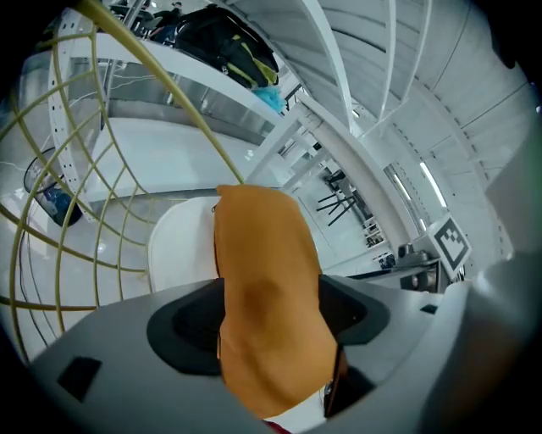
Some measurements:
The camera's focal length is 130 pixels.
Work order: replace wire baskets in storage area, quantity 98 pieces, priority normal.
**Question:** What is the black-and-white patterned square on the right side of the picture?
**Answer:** It looks like a printed square marker of the kind cameras use for tracking.

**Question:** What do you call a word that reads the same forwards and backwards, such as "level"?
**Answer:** It is called a palindrome.

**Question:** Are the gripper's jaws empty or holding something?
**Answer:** Holding something

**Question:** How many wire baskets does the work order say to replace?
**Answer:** 98 pieces

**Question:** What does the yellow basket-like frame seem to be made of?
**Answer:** It seems to be made of coated metal wire.

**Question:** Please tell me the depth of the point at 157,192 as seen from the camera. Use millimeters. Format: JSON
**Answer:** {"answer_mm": 479}

